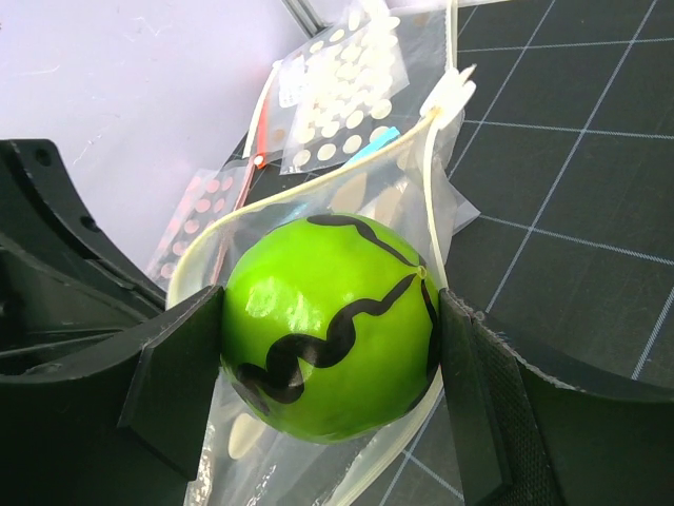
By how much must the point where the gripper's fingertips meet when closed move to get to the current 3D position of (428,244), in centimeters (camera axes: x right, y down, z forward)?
(3.7, -2.1, 1.1)

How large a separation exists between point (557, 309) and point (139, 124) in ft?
2.137

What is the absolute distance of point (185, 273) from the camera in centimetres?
16.1

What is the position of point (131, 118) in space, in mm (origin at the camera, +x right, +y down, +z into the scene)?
(-331, -213, 652)

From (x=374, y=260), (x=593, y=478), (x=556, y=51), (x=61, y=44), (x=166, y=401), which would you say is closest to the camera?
(x=593, y=478)

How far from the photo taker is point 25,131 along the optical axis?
0.569 m

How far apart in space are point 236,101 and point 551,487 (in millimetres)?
792

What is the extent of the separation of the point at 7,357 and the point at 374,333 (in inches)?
5.30

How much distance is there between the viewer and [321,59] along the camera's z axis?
689 millimetres

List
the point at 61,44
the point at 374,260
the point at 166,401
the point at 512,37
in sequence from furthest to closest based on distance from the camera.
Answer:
the point at 61,44 → the point at 512,37 → the point at 374,260 → the point at 166,401

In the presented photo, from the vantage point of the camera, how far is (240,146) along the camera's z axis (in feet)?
2.363

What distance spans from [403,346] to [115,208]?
68.3 cm

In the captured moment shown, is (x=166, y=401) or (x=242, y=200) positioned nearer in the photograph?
(x=166, y=401)

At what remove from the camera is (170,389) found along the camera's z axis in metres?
0.096

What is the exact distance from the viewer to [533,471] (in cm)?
7.4

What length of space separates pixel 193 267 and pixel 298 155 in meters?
0.456

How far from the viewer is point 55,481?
62 millimetres

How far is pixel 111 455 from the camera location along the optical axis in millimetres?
72

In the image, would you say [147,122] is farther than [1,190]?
Yes

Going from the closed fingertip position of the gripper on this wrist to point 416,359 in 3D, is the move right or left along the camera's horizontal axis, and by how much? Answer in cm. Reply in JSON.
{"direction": "right", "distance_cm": 2.6}

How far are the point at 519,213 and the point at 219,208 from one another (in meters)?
0.448

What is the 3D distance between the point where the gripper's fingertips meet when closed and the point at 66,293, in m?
0.098

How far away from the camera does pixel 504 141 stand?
415mm

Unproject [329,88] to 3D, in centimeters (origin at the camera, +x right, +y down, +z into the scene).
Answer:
(-1.5, -25.4, 63.5)

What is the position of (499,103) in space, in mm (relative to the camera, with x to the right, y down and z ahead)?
(174, -160, 442)

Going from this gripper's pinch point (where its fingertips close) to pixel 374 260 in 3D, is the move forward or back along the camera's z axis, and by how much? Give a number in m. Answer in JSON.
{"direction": "back", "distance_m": 0.023}

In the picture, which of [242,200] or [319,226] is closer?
[319,226]
